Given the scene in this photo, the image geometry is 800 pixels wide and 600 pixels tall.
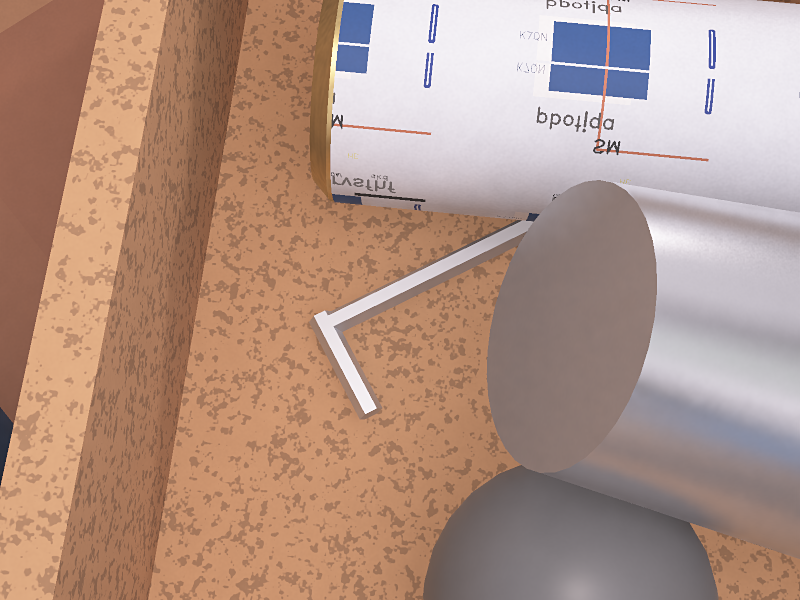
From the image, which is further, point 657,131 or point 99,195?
point 657,131

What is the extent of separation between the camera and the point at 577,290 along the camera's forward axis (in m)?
0.195

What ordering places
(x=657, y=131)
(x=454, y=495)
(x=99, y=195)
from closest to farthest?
1. (x=99, y=195)
2. (x=657, y=131)
3. (x=454, y=495)

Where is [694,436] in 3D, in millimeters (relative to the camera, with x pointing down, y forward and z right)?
(21, 180, 45)

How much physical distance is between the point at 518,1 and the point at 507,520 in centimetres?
10.7

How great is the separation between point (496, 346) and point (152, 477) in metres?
0.083

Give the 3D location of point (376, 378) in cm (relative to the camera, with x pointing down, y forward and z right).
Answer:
(1.8, 27.3, -0.5)

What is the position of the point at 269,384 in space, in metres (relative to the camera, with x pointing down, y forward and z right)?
(0.020, 0.272, -0.030)

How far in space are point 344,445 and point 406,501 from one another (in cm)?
1.9

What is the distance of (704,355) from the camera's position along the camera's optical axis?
0.579 ft

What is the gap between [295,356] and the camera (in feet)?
0.901

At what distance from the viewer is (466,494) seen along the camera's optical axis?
0.264 metres

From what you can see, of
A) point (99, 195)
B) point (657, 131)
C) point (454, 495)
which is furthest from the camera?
point (454, 495)

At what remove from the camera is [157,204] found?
230mm

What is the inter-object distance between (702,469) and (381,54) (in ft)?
0.351

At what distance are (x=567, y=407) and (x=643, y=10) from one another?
9.8 centimetres

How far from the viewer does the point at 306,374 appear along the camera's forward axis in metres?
0.273

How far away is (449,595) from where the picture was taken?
8.46 inches

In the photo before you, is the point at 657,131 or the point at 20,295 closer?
the point at 657,131

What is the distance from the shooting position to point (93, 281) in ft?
0.669

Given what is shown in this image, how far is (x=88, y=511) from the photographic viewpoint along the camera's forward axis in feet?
0.663

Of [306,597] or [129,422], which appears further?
[306,597]

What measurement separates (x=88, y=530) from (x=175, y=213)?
72 mm
